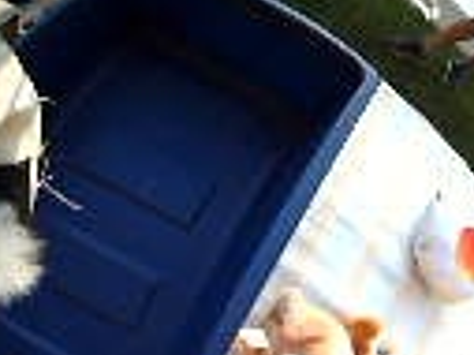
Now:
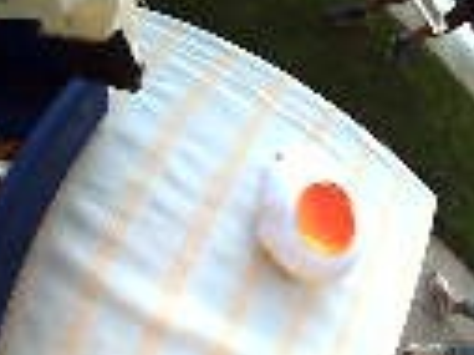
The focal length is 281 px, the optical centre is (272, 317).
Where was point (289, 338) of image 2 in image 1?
[421, 344]
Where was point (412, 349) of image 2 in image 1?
out of view
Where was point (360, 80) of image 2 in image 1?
[421, 102]
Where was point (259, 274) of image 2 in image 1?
[410, 290]
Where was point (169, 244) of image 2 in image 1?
[353, 257]
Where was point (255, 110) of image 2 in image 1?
[412, 151]
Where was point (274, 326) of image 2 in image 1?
[413, 334]
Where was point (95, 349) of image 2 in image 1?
hidden
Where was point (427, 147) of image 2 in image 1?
out of view
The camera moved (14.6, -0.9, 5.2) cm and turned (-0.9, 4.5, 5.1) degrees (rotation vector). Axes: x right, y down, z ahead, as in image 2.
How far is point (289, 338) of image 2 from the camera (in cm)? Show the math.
In image 1: (421, 344)
Lens distortion: too large to triangulate
Depth by eye ≈ 28.9 cm
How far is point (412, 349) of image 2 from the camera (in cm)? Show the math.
In image 1: out of view, so can't triangulate
Depth by eye ≈ 136.7 cm
